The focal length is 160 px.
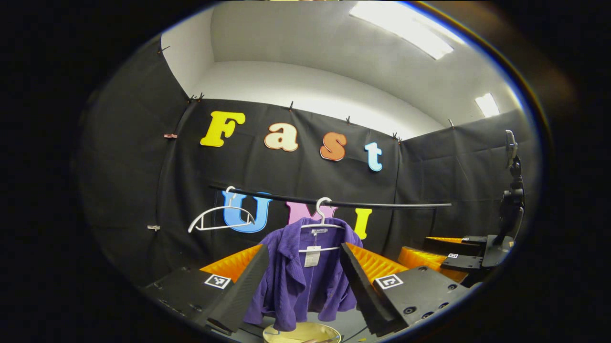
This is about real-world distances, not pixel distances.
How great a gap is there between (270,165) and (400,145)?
3.911ft

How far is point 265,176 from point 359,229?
0.79 metres

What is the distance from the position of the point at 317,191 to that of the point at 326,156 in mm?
287

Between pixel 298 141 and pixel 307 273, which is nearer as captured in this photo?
pixel 307 273

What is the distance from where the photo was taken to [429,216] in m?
0.76

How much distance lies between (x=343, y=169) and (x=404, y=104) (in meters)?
1.97

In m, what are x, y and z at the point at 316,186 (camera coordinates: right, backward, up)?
(0.072, -1.005, -0.098)

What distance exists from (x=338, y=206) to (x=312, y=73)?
6.568 feet

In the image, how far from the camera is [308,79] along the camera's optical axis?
5.138 ft

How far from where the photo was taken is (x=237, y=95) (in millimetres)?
1251

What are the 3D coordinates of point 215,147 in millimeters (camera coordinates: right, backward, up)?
(-601, -878, 194)

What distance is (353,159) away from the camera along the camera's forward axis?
1108mm

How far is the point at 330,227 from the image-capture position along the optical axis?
43.8cm

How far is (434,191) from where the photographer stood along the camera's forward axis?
745mm

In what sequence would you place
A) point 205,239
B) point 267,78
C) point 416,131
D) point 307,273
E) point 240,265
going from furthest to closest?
point 416,131 > point 267,78 > point 205,239 > point 307,273 > point 240,265

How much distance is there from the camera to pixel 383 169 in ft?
3.74

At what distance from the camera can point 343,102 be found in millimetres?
1587

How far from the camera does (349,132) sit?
116.3 cm

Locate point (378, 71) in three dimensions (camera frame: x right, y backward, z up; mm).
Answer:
(1010, -1496, 1607)

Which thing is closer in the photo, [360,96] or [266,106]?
[266,106]

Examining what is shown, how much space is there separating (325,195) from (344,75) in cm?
199.7

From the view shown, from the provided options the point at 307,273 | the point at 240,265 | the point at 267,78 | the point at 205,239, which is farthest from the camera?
the point at 267,78

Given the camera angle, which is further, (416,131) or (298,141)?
(416,131)
